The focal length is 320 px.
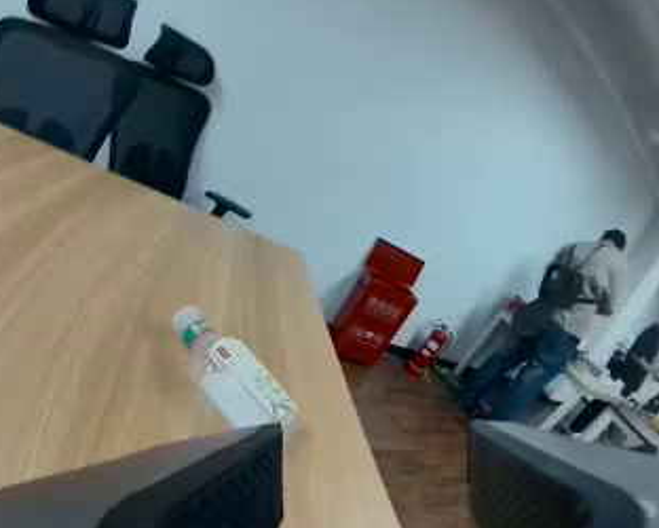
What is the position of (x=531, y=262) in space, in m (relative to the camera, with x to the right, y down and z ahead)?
(1.429, -0.018, 1.978)

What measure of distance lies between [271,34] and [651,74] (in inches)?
92.73

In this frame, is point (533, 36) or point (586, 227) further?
point (586, 227)

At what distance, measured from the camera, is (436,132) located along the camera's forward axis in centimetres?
142.8

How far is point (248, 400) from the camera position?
0.948ft

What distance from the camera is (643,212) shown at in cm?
202.3

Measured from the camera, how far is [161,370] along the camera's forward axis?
12.33 inches

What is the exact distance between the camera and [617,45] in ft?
3.962

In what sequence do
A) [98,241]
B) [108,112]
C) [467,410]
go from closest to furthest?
[98,241], [108,112], [467,410]

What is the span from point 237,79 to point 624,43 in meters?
2.187

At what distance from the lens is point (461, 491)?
3.848 feet

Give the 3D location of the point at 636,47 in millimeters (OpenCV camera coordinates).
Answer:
(1830, -1417, 1201)

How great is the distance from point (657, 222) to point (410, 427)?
301.6cm

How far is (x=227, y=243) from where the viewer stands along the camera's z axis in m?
0.697

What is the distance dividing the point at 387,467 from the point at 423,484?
0.187 m

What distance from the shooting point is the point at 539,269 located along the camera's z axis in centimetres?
202.6

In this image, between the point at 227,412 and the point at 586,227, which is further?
the point at 586,227

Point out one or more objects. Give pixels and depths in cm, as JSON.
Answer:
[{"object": "bottle", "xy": [235, 368], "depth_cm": 30.7}]
